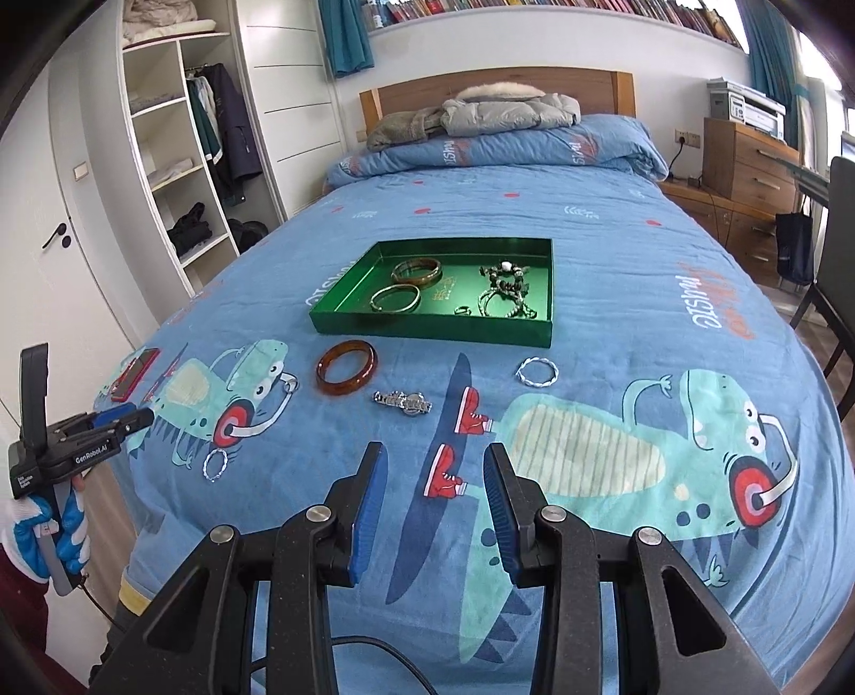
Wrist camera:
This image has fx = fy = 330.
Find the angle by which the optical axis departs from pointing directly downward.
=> ~50°.
